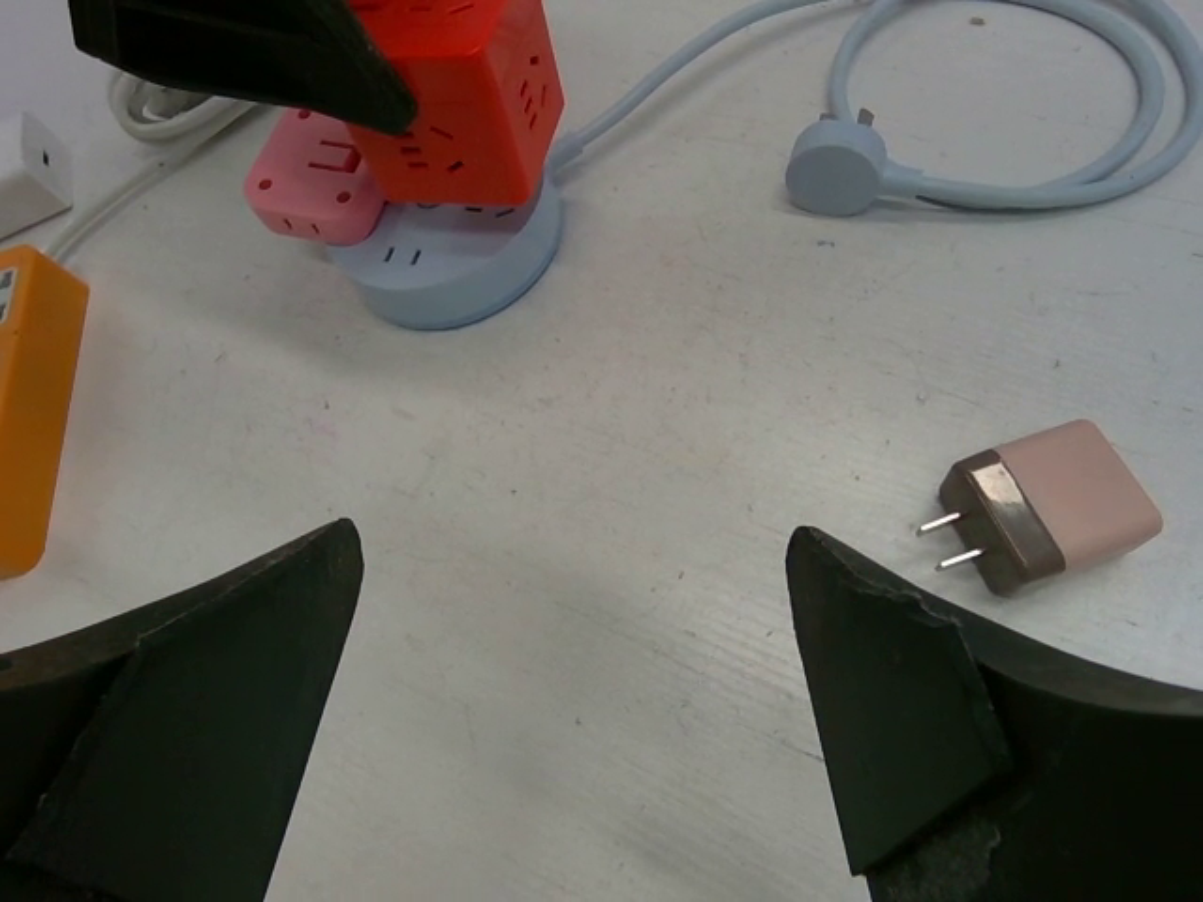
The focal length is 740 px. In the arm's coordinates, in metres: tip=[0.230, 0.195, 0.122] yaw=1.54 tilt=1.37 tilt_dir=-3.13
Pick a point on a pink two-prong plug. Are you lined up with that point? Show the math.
Pink two-prong plug: pixel (1053, 508)
Going straight down, the gripper lands at: (651, 658)
Error right in the picture ≈ 0.122 m
Error up in the picture ≈ 0.032 m
Picture right, in the arm's axes = (cos(yaw), sin(yaw)) = (cos(1.54), sin(1.54)) = (0.031, 1.000)
Picture up, in the arm's axes = (-sin(yaw), cos(yaw)) = (-1.000, 0.031)
Move = error right × picture right + error up × picture up = 0.122 × (0.031, 1.000) + 0.032 × (-1.000, 0.031) = (-0.028, 0.123) m
Goal = tip + move = (0.230, 0.195) + (-0.028, 0.123) = (0.202, 0.318) m
Distance to move = √((-0.028)² + 0.123²) = 0.126 m
Lined up (within 0.02 m)? 0.126 ≥ 0.02, so no
